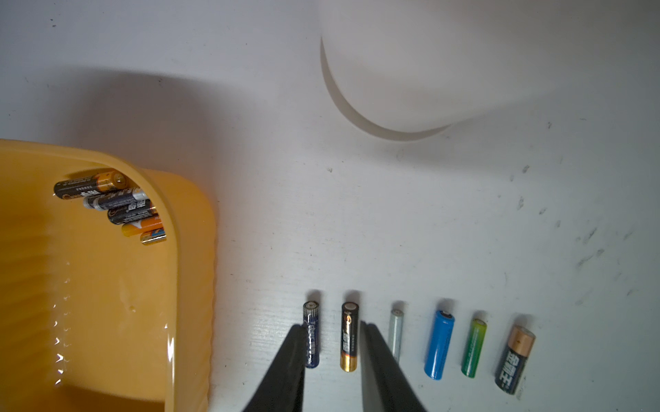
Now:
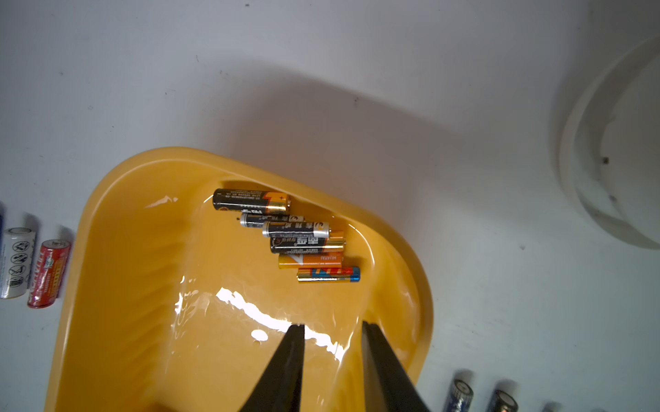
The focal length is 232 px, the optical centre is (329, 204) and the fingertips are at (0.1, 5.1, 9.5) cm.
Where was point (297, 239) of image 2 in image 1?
[128, 206]
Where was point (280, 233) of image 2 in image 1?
[109, 204]
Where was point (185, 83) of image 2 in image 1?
[21, 102]
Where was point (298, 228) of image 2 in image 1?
[121, 196]
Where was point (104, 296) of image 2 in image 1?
out of view
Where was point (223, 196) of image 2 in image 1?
[62, 185]
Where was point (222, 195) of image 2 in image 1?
[61, 185]
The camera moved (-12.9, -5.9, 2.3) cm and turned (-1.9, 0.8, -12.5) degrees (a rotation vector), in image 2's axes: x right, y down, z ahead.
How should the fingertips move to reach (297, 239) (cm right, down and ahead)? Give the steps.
Same point in image 1: (128, 206)
Lens distortion: small
Corrected for the turn = (128, 206) rotated by (1.9, -0.8, 12.5) degrees = (127, 154)
Disparity in x = 127 - 297 = -170 px
Pixels from centre = 127 - 329 = -202 px
Depth = (focal length * move right - pixels from centre * move ahead) / disparity = (232 * (-12.9) - (-202) * 2.3) / (-170) = (-2992.8 - (-464.6)) / (-170) = -2528.2 / (-170) = 14.9 cm
Right of the camera = (x - centre x) * depth / focal length = (297 - 329) * 14.9 / 232 = -2.1 cm
Down from the camera = (y - centre y) * depth / focal length = (239 - 204) * 14.9 / 232 = 2.2 cm
From the fingertips = (right, down, depth) - fingertips = (-2.1, 2.2, 14.9) - (0.1, 5.1, 9.5) = (-2.2, -2.9, 5.4) cm
Is that point where the fingertips would close? no
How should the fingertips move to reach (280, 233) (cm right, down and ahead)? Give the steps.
Same point in image 1: (109, 204)
Lens distortion: small
Corrected for the turn = (109, 204) rotated by (1.9, -0.8, 12.5) degrees = (108, 147)
Disparity in x = 108 - 280 = -172 px
Pixels from centre = 108 - 329 = -221 px
Depth = (focal length * move right - pixels from centre * move ahead) / disparity = (232 * (-12.9) - (-221) * 2.3) / (-172) = (-2992.8 - (-508.3)) / (-172) = -2484.5 / (-172) = 14.4 cm
Right of the camera = (x - centre x) * depth / focal length = (280 - 329) * 14.4 / 232 = -3.0 cm
Down from the camera = (y - centre y) * depth / focal length = (233 - 204) * 14.4 / 232 = 1.8 cm
From the fingertips = (right, down, depth) - fingertips = (-3.0, 1.8, 14.4) - (0.1, 5.1, 9.5) = (-3.1, -3.3, 4.9) cm
Is that point where the fingertips would close? no
